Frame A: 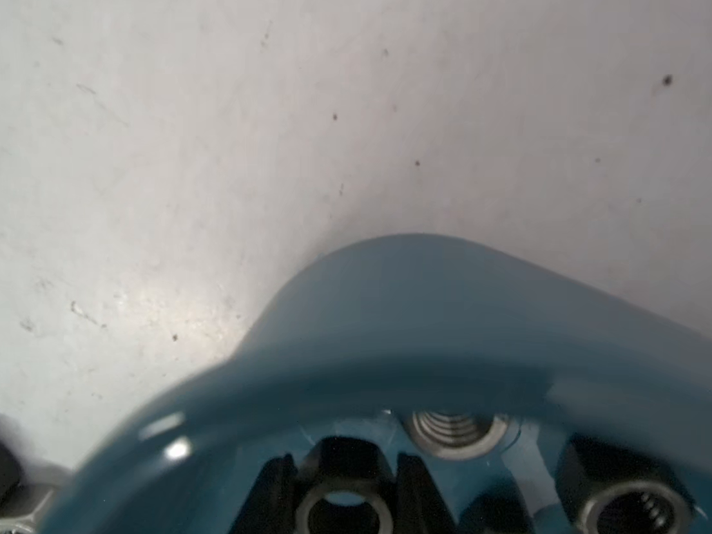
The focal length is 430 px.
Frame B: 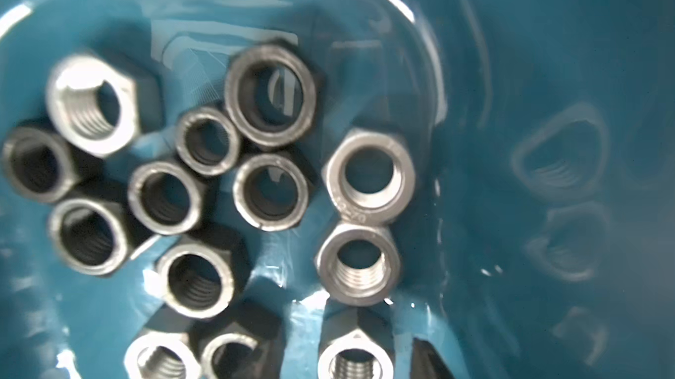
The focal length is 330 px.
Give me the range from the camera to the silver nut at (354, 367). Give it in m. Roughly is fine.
About 0.11 m
